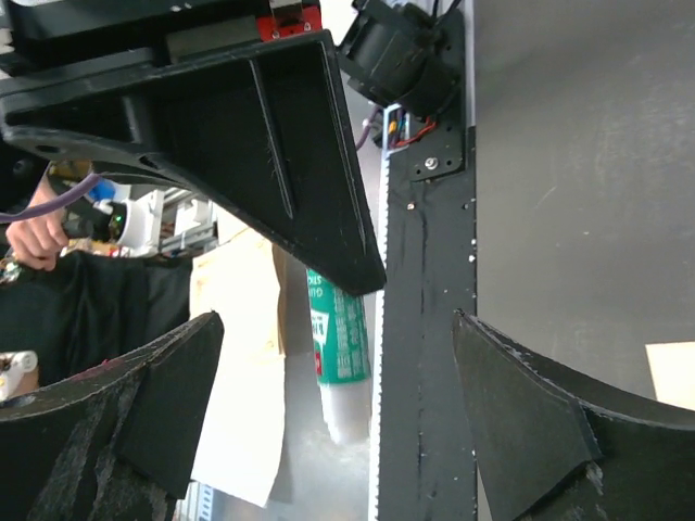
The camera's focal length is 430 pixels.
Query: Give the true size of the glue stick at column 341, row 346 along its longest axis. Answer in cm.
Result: approx. 5.3 cm
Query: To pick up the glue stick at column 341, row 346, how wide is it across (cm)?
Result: approx. 1.8 cm
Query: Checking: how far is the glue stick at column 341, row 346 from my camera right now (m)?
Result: approx. 0.141 m
